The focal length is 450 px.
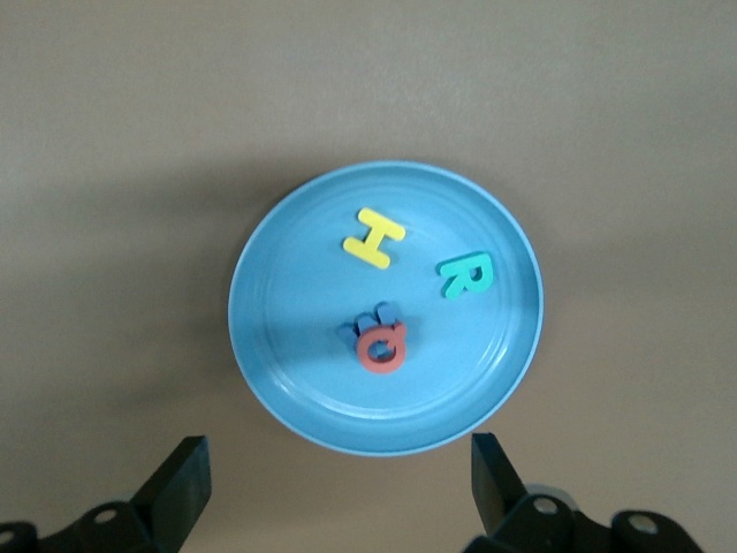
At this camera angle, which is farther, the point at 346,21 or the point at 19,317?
the point at 19,317

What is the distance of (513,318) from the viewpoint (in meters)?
0.298

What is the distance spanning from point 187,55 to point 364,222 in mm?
140

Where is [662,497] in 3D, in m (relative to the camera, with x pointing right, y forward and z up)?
(0.241, 0.364, -0.181)

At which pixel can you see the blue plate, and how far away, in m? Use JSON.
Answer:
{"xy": [259, 347], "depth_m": 0.292}

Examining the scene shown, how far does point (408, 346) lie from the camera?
307 mm

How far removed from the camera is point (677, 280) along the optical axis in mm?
311

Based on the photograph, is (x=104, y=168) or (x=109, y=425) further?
(x=109, y=425)

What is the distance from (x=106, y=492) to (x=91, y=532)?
11.49 inches

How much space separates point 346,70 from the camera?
262 mm

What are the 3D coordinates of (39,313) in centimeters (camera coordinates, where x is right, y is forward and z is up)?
(-21.8, 29.0, -2.3)

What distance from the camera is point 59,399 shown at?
308mm

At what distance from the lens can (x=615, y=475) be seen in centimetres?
35.5

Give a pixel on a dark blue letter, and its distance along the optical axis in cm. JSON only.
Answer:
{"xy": [370, 320], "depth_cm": 29.3}

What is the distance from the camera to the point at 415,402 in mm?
316

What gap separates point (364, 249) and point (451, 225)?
2.29 inches

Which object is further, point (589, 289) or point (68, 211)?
point (589, 289)

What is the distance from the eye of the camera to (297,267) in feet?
0.942

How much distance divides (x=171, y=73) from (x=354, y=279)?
16.3 centimetres
